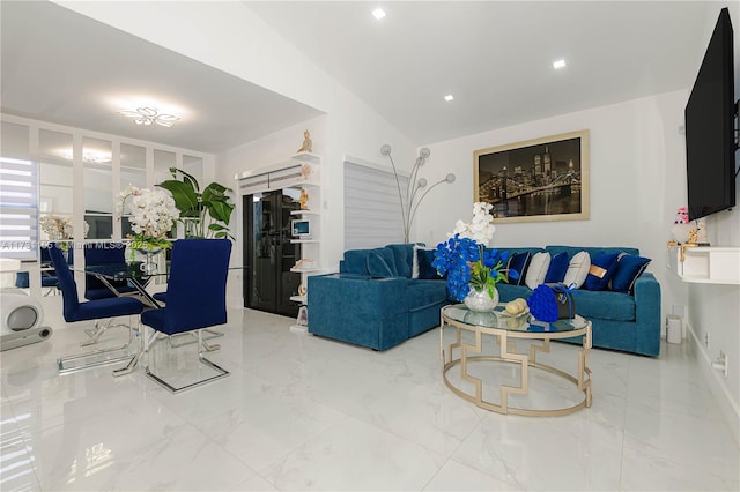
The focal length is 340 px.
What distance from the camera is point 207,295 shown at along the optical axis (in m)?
2.46

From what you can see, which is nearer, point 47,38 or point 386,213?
point 47,38

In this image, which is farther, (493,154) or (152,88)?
(493,154)

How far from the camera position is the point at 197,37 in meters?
2.94

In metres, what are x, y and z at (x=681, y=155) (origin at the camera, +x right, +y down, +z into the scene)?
(3.26, -0.95, 3.57)

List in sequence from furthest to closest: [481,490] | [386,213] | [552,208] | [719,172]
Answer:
1. [386,213]
2. [552,208]
3. [719,172]
4. [481,490]

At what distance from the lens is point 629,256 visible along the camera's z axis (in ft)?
10.6

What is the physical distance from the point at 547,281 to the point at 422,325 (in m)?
1.42

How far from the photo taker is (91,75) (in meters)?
3.10

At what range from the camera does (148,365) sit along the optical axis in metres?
2.79

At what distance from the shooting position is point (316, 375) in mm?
2561

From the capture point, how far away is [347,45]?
358cm

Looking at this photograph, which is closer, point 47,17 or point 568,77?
point 47,17

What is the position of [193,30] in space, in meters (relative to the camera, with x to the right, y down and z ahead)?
(-1.51, -1.85, 2.92)

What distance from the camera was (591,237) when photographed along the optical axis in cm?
408

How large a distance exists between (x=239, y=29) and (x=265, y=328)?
10.3 feet

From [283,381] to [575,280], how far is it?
2853mm

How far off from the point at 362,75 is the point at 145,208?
2757 mm

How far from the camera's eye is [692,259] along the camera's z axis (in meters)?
1.58

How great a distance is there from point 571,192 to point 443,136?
77.5 inches

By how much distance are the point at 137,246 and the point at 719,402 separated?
4.22 metres

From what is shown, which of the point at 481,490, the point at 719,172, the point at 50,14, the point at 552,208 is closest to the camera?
the point at 481,490

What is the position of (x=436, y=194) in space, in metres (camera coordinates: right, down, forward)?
(1.05, -0.81, 5.39)
